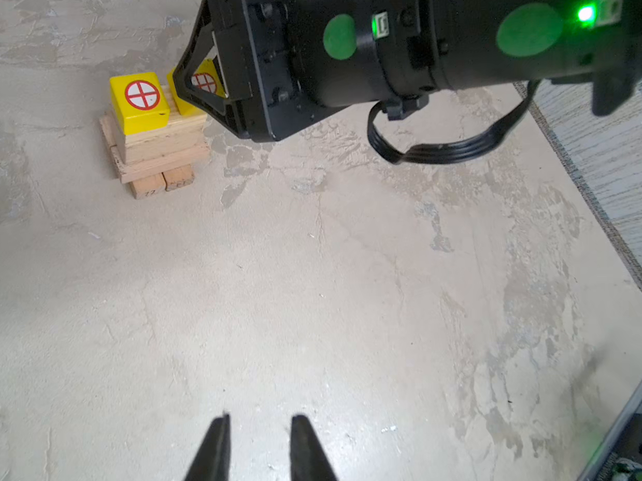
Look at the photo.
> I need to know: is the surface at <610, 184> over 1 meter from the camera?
No
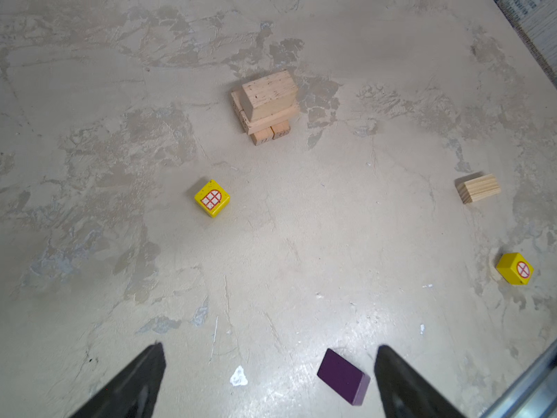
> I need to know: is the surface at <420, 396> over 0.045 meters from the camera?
Yes
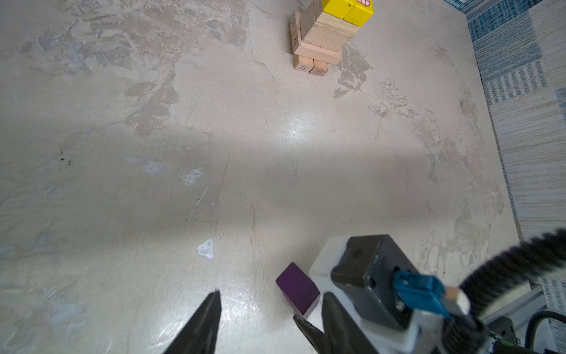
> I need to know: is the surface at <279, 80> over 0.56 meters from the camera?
No
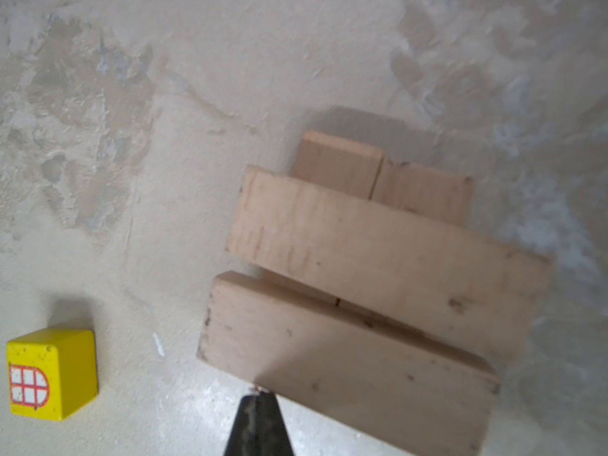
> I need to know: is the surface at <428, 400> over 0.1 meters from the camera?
No
